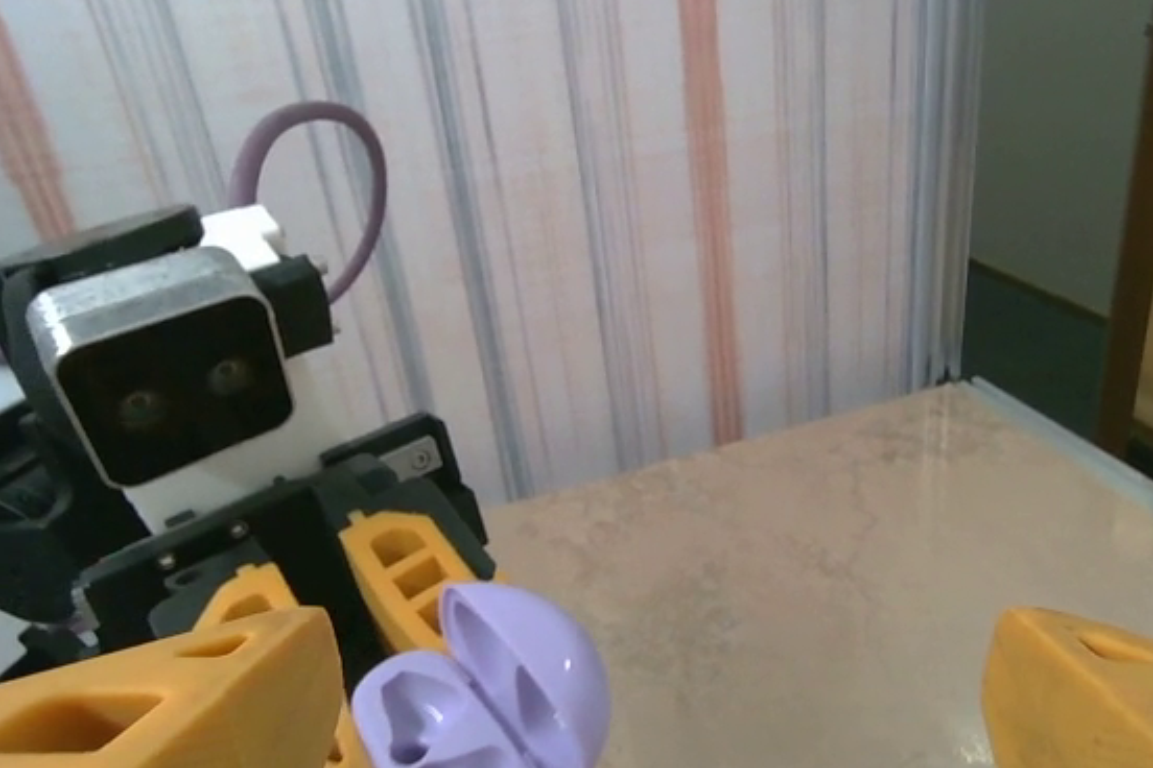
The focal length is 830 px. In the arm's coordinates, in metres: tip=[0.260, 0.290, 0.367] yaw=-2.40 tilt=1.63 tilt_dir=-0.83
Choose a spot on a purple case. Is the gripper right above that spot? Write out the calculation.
Purple case: at (496, 725)
Going straight down, the gripper lands: below the image
Gap right in the image ≈ -0.033 m
Gap up in the image ≈ 0.033 m
Image right, in the arm's axes = (cos(yaw), sin(yaw)) = (cos(-2.40), sin(-2.40)) = (-0.737, -0.675)
Image up, in the arm's axes = (-sin(yaw), cos(yaw)) = (0.675, -0.737)
Move = gap right * image right + gap up * image up = -0.033 * (-0.737, -0.675) + 0.033 * (0.675, -0.737) = (0.047, -0.002) m
Target = tip + move = (0.260, 0.290) + (0.047, -0.002) = (0.307, 0.288) m
Length of the move = sqrt(0.047^2 + (-0.002)^2) = 0.047 m
Lined up (within 0.02 m)? 0.047 >= 0.02, so no
